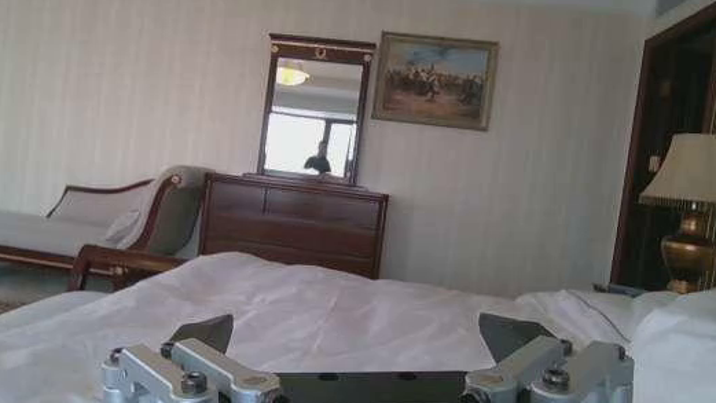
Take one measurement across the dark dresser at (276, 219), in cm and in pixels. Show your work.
Physical span: about 112.4 cm
Edge pixels: (202, 209), (382, 235)
Apparent span = sqrt((382 - 202)^2 + (235 - 209)^2) = 182 px
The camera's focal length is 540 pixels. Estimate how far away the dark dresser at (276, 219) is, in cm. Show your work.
Distance = focal length * physical span / apparent span = 540 * 112.4 / 182 = 333.5 cm
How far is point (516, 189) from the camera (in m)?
3.640
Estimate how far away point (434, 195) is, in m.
3.692
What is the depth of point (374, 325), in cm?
121.6
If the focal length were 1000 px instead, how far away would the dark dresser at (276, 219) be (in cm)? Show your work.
Distance = focal length * physical span / apparent span = 1000 * 112.4 / 182 = 617.6 cm
